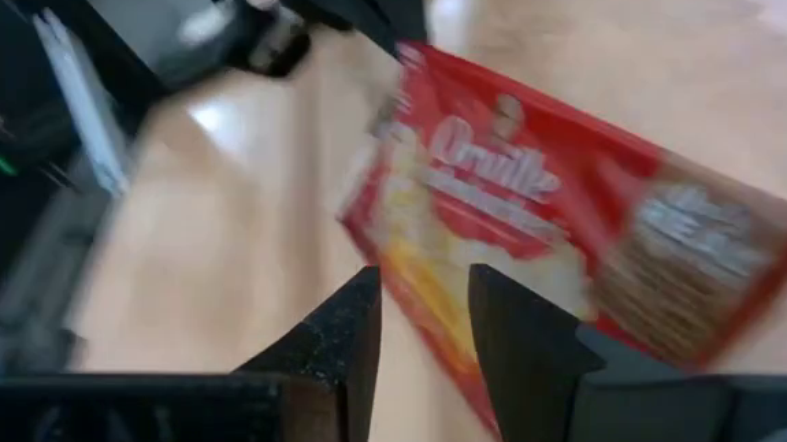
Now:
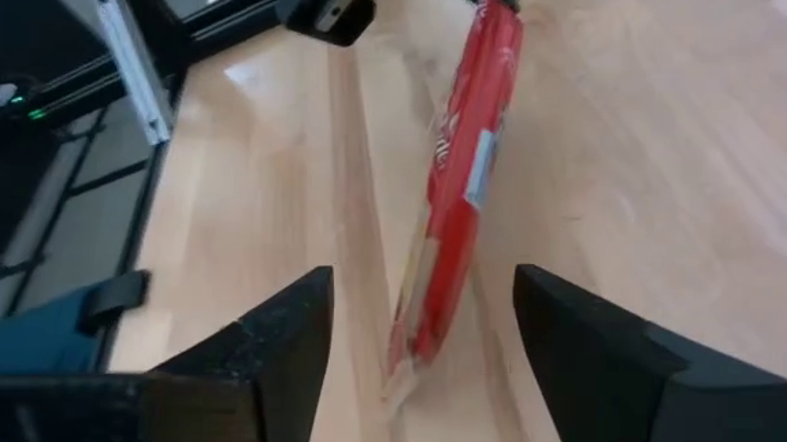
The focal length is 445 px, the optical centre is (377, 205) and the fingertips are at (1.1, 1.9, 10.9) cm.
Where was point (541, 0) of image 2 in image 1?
[508, 27]
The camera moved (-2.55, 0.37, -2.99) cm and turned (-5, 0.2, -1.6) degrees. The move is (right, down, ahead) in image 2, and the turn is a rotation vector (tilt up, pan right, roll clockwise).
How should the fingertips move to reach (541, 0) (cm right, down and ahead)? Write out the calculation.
Same point in image 1: (508, 27)
Lens distortion: small
With the camera's turn undone = (508, 27) rotated by (5, -0.2, 1.6) degrees = (517, -16)
Shift in x = 517 − 541 = -24 px
Pixels from centre = 517 − 377 = 140 px
Depth = (focal length × move right − pixels from centre × move ahead) / shift = (445 × (-2.55) − 140 × (-2.99)) / (-24) = (-1134.75 − (-418.6)) / (-24) = -716.15 / (-24) = 29.8 cm
Right of the camera ≈ 11.1 cm
Down from the camera ≈ -13.9 cm
Offset = (right, down, depth) − fingertips = (11.1, -13.9, 29.8) − (1.1, 1.9, 10.9) = (10.0, -15.8, 18.9) cm
If I closed now, would that point be between the fingertips? no
